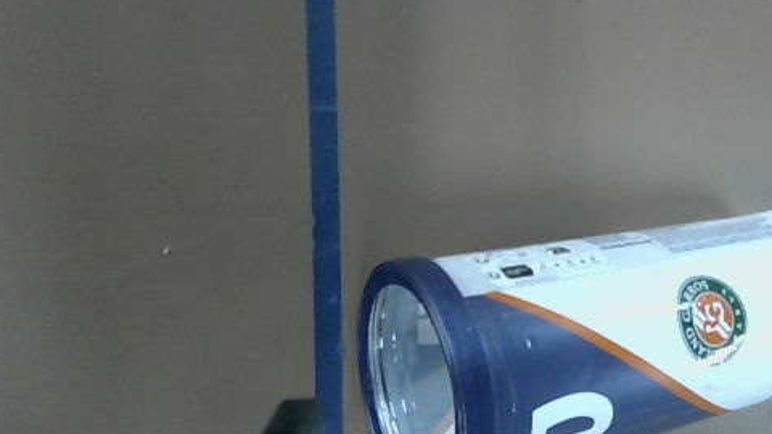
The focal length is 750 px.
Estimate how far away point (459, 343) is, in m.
0.203
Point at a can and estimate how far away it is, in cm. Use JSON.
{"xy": [513, 364], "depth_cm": 20.8}
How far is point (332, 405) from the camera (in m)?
0.263
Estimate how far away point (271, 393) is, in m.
0.252
